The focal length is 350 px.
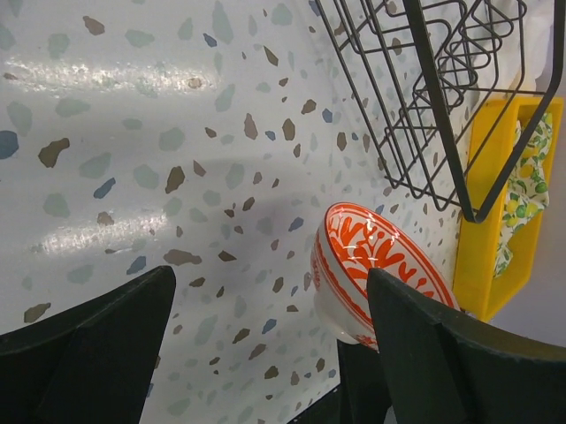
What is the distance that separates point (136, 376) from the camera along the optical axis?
0.110 m

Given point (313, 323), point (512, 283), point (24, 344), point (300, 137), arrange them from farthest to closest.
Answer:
point (512, 283) → point (313, 323) → point (300, 137) → point (24, 344)

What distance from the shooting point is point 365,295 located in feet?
0.605

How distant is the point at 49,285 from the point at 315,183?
0.744 ft

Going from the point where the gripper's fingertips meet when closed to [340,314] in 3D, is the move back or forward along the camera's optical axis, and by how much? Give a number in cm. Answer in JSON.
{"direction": "forward", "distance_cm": 5.2}

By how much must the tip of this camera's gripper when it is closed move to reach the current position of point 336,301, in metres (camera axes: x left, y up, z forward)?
(-0.036, -0.026, 0.050)

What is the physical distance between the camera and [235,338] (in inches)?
12.29

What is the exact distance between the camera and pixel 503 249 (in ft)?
2.240

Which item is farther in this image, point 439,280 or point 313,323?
point 313,323

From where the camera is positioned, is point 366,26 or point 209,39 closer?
point 209,39

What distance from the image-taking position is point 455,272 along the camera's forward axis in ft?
2.004

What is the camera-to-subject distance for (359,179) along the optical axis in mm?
380

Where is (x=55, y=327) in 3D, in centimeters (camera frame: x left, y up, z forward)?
(5.5, -2.7, 8.1)

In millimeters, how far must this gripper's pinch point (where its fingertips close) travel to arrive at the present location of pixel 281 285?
193

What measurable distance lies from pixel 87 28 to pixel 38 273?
0.144 meters

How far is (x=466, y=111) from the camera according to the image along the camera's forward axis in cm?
51.5

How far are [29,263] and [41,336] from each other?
15.6cm

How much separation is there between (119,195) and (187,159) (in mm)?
52

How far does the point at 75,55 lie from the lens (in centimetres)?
19.1

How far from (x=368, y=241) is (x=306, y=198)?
0.093 metres

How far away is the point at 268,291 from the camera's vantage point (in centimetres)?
32.6

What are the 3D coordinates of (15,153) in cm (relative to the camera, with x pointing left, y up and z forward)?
(14.6, 3.3, 18.3)

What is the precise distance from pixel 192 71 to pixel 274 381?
0.995ft

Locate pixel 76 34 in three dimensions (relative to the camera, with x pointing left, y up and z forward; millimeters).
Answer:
(118, 100, 189)

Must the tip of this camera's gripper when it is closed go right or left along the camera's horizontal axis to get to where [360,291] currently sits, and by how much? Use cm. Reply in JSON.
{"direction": "right", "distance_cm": 4.7}

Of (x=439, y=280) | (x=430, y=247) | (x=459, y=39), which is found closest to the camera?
(x=439, y=280)

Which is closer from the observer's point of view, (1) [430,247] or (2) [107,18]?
(2) [107,18]
